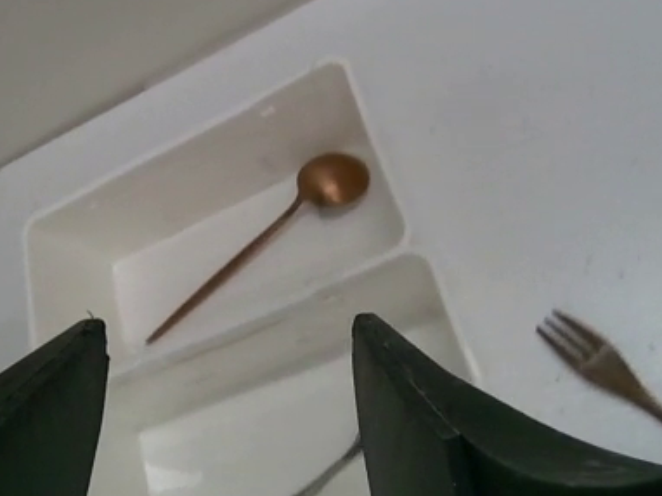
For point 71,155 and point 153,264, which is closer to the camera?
point 153,264

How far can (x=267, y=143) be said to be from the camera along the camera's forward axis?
47.7 centimetres

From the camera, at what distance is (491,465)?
0.070m

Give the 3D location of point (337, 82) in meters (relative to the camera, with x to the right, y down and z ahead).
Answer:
(0.003, -0.106, 0.443)

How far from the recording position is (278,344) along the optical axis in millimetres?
423

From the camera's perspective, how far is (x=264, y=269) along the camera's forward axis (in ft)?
1.641

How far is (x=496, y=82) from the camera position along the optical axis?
48.7cm

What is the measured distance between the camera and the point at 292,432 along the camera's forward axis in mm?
450

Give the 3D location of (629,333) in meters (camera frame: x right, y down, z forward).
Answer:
(0.166, 0.048, 0.404)

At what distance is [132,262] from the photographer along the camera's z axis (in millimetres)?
547

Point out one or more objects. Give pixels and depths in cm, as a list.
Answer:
- copper fork (605,370): 39.8 cm
- copper spoon (266,238): 50.5 cm

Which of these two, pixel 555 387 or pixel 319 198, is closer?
pixel 555 387

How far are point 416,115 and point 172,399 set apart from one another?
26.5cm

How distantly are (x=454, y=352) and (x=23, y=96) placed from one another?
433mm

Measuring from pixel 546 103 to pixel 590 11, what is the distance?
2.84 inches

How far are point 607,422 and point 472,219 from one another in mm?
145

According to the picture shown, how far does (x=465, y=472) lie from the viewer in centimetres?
7.2

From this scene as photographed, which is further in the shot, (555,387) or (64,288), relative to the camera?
(64,288)
